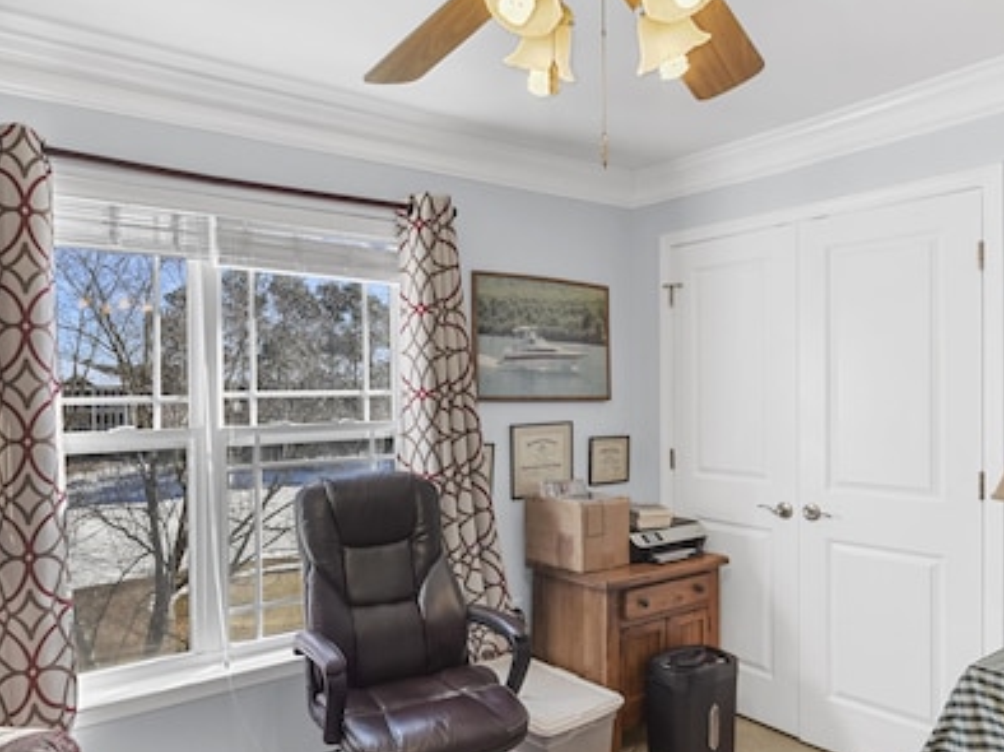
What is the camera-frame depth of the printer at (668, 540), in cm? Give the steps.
Opposite edges: (630, 550), (706, 532)
Actual size across the line of sight: about 32.3 cm
Apparent size = sqrt((706 - 630)^2 + (550 - 532)^2) = 78 px
Focal length: about 800 px
Depth = focal length * actual size / apparent size = 800 * 32.3 / 78 = 331.3 cm
